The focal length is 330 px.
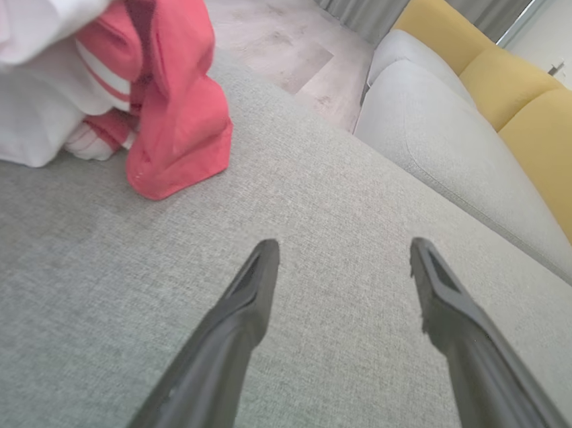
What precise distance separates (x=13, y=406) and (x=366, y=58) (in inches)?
116.44

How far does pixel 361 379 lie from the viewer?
162 mm

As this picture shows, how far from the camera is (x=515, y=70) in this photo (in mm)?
1596

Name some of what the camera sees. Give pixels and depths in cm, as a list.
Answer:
- garment [81,68]: 15.4 cm

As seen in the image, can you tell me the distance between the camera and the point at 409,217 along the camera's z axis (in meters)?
0.29

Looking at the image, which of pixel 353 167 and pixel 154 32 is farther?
pixel 353 167

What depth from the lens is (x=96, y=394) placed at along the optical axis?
0.12m

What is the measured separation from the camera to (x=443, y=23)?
2.28m

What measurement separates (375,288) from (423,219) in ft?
0.44

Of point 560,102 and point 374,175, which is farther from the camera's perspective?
point 560,102

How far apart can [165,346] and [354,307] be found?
4.01 inches

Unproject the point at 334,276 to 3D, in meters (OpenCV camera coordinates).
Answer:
(0.030, 0.039, 0.199)

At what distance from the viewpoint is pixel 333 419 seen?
145 mm

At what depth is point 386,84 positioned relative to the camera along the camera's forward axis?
116.5 centimetres

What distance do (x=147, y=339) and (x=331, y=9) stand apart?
3.74m

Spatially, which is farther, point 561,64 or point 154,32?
point 561,64

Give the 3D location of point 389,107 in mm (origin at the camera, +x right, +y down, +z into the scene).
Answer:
(282, -293, 875)

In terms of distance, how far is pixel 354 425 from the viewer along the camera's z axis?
0.15 metres
